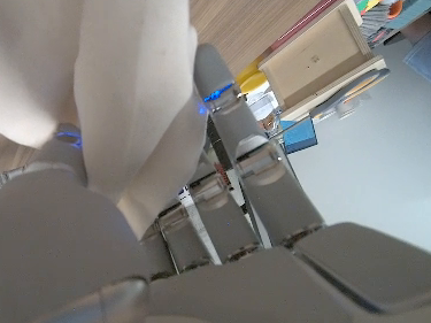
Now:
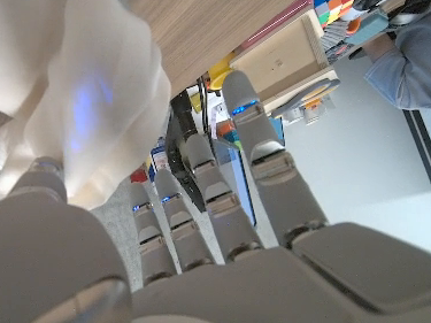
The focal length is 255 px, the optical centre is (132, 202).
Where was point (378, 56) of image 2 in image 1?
[419, 38]
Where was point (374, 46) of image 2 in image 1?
[412, 28]
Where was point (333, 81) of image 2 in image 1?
[382, 70]
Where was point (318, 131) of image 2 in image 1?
[354, 125]
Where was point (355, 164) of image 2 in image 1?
[402, 157]
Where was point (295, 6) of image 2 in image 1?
out of view
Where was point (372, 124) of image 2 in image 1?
[418, 111]
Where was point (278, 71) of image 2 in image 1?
[315, 68]
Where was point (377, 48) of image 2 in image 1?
[417, 30]
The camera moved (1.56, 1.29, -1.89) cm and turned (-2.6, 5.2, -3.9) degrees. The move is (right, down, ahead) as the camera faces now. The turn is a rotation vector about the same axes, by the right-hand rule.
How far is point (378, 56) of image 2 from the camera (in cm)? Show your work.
In image 1: (419, 38)
Lens distortion: small, but non-square pixels can throw off triangulation
Depth by eye ≈ 99.9 cm
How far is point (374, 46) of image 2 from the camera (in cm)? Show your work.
In image 1: (412, 28)
Lens distortion: small, but non-square pixels can throw off triangulation
Depth by eye ≈ 99.7 cm
